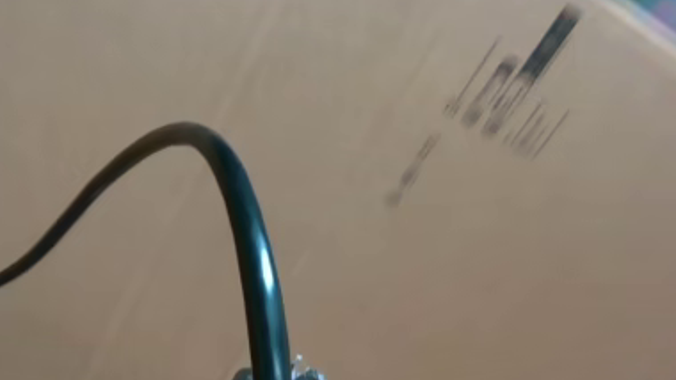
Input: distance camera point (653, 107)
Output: 57.5 cm
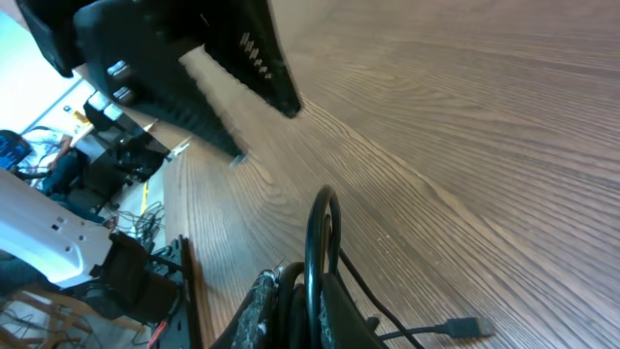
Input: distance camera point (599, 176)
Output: 28.2 cm
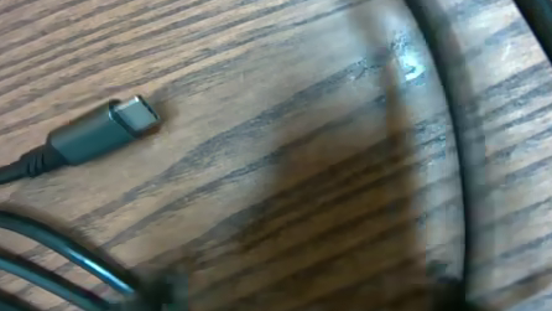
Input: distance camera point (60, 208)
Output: 12.0 cm
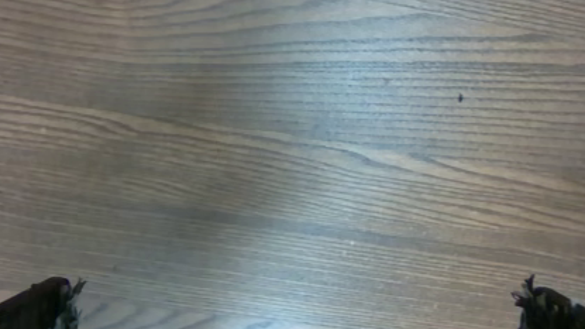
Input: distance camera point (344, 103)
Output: 38.4 cm
